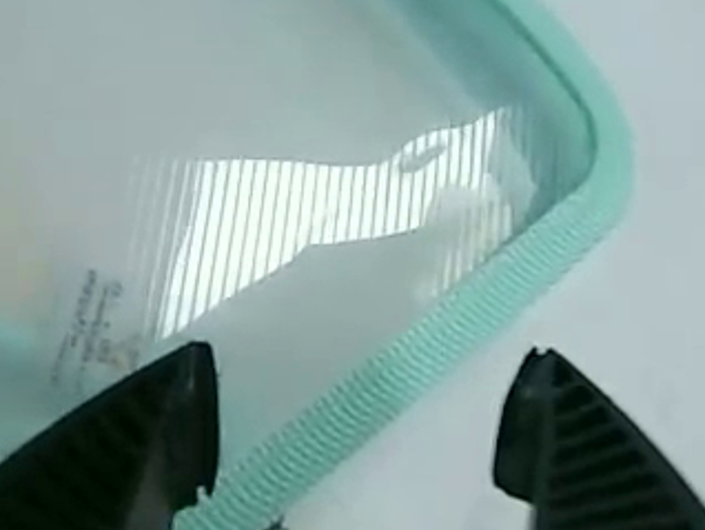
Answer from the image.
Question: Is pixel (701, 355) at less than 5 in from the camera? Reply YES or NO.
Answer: NO

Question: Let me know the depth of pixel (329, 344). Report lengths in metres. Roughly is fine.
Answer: 0.18

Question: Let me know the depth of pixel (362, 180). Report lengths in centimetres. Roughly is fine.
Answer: 20

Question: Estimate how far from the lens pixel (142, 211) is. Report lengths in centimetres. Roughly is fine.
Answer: 18

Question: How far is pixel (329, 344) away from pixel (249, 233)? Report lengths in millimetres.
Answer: 26

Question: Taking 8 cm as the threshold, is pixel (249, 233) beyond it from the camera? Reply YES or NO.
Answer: YES

